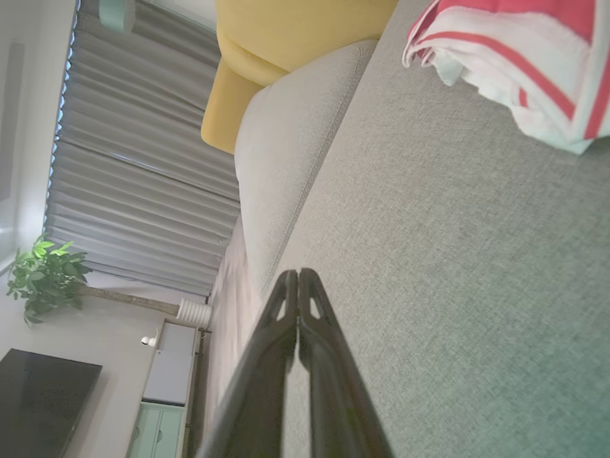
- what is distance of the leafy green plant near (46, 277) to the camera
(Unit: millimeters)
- around 2762 mm
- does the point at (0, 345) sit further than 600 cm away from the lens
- no
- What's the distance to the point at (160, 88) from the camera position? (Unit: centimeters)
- around 321.0 cm
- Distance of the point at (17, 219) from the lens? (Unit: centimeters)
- around 328.6 cm
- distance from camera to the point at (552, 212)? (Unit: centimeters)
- around 12.7 cm
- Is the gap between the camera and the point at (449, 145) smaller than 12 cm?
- no
